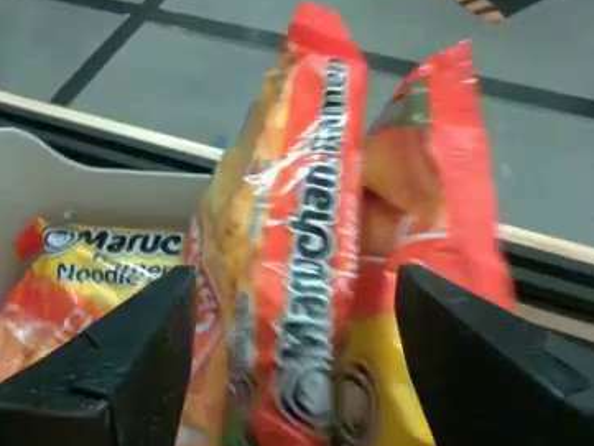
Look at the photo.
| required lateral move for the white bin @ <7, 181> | left |
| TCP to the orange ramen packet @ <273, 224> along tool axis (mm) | 18 |
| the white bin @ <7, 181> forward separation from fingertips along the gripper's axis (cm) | 13.2 |
